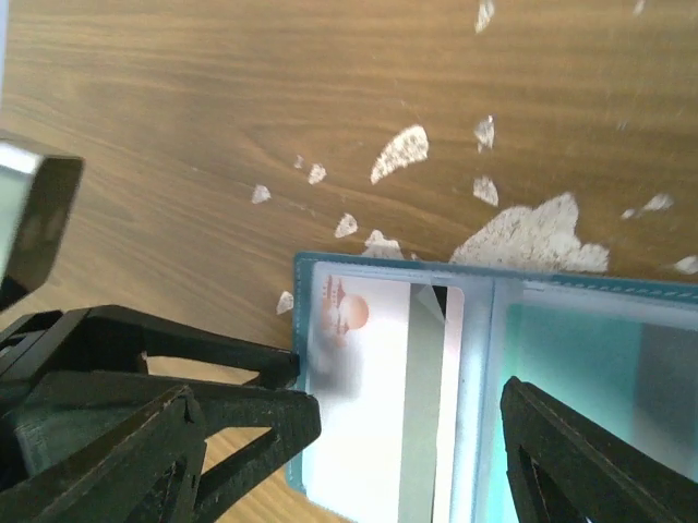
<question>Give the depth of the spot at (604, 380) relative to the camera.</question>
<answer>Around 11.1cm</answer>
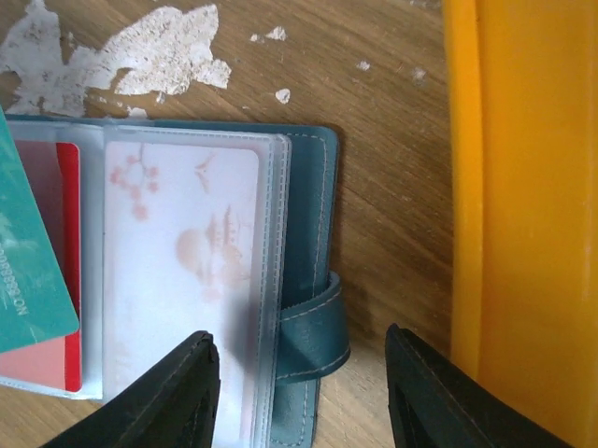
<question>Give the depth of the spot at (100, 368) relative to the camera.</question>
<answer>Around 12.1cm</answer>
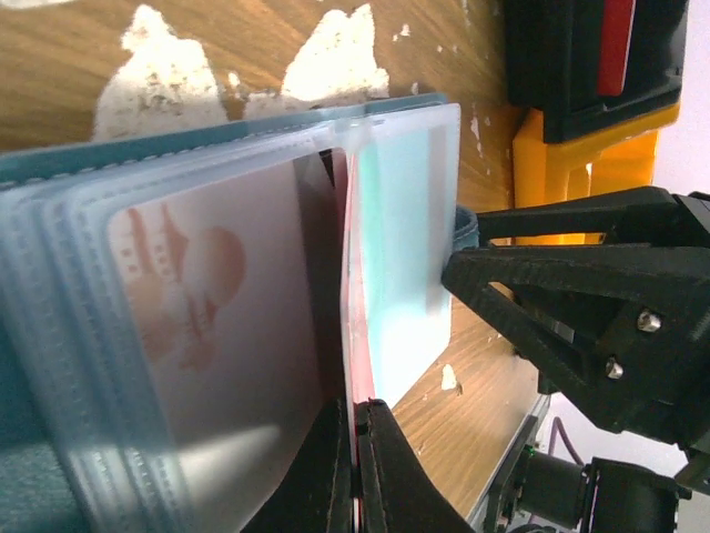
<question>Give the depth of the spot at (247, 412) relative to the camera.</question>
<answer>Around 8.5cm</answer>
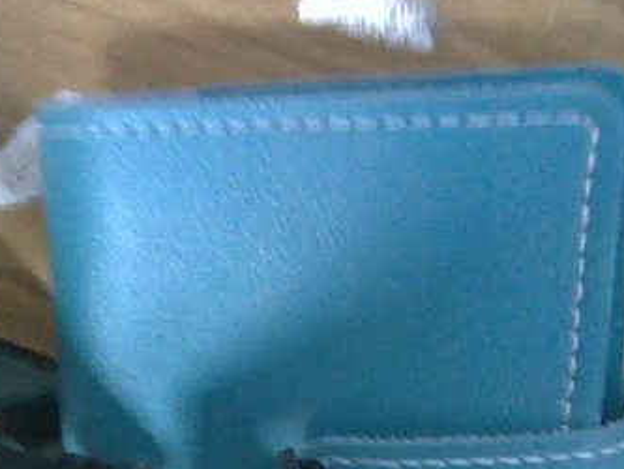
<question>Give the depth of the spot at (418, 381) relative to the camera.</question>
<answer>Around 9.1cm</answer>
